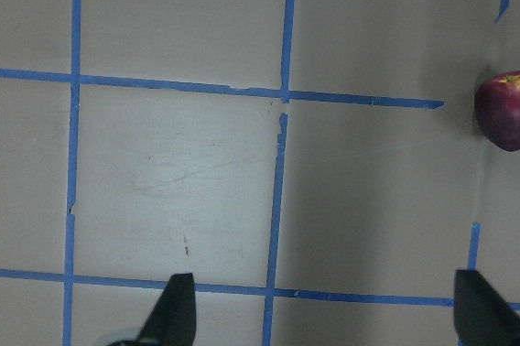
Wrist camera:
**Question:** Measure the gap from the fingertips to the apple.
**Answer:** roughly 35.6cm

